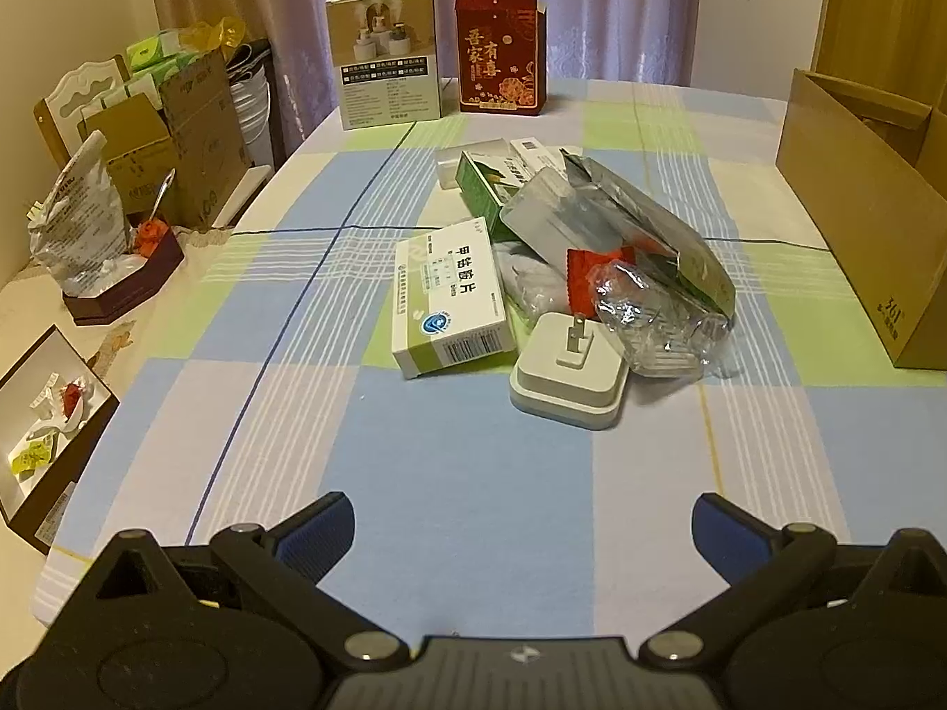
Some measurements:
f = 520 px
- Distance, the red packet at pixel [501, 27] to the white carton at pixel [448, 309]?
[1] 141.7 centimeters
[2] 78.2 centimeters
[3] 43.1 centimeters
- [3]
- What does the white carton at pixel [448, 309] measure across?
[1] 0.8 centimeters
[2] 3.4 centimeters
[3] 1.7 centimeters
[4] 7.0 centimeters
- [4]
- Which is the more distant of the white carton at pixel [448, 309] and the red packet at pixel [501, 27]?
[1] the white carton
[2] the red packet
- [2]
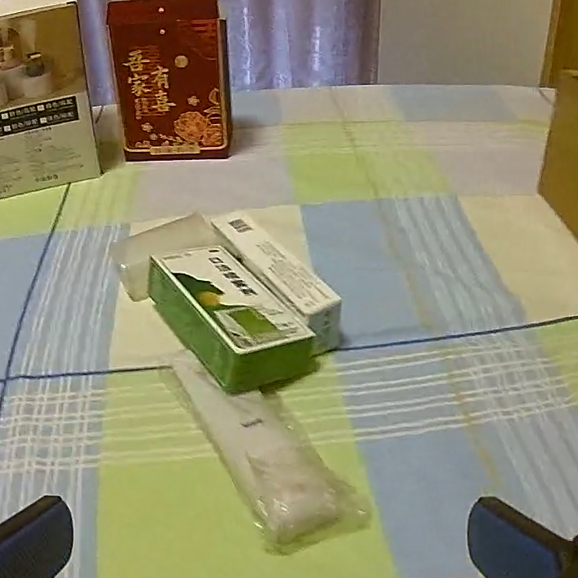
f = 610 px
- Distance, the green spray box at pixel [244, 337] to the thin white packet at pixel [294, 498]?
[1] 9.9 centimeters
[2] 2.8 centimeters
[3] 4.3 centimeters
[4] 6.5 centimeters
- [1]
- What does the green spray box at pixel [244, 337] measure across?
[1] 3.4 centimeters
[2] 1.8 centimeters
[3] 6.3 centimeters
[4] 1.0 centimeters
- [3]
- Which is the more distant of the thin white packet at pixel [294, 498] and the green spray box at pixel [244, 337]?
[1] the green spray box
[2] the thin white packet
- [1]
